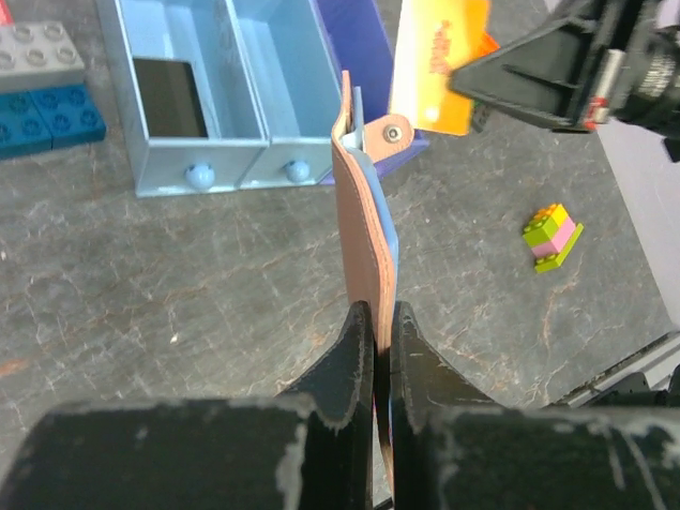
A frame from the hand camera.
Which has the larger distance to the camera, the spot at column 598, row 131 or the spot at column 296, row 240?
the spot at column 598, row 131
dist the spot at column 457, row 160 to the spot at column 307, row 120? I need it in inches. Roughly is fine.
8 inches
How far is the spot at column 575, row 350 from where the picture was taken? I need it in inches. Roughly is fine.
21 inches
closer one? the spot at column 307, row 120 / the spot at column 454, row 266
the spot at column 307, row 120
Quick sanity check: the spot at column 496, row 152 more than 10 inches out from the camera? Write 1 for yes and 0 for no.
1
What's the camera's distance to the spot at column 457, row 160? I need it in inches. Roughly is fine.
21 inches
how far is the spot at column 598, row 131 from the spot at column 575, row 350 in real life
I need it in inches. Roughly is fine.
18 inches
